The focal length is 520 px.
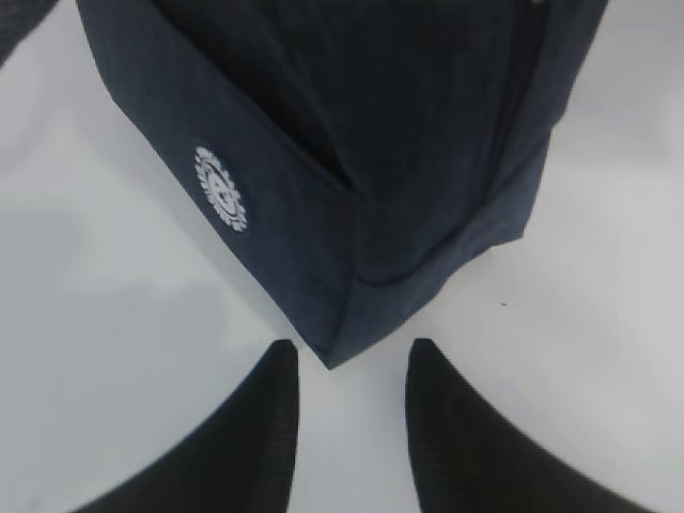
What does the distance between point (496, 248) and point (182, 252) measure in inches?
6.66

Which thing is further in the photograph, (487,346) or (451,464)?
(487,346)

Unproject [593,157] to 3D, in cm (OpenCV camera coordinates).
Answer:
(13.8, -4.5, 29.2)

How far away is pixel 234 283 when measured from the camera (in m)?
0.280

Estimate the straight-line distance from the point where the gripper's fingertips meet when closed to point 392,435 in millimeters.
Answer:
139

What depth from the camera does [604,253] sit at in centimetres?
27.1

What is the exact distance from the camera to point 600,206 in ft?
0.922

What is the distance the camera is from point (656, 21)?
1.061ft

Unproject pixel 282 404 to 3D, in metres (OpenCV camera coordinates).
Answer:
(-0.011, 0.030, 0.095)

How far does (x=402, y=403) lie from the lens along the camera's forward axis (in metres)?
0.251

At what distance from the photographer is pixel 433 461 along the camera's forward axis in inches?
3.55

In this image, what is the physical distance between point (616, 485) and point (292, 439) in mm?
191

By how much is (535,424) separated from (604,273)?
0.084 m

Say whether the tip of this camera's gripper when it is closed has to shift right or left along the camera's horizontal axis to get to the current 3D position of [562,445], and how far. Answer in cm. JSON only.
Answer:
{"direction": "right", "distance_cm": 9.6}

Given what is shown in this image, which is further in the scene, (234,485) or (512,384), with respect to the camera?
(512,384)

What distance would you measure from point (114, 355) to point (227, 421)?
213 mm

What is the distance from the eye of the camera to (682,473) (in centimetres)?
23.1

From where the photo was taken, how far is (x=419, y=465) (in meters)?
0.103

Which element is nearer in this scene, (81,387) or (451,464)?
(451,464)

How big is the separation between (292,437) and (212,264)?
0.619ft

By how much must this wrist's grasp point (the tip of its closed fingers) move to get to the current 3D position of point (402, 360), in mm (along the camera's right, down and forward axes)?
(27, 24, 138)

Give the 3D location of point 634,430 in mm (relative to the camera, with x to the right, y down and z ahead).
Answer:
(132, 86, 239)

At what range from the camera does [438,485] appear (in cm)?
8.7

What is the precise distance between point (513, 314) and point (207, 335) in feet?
0.508

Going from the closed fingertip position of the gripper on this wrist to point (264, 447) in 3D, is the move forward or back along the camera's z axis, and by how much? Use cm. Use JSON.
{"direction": "back", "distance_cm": 4.0}
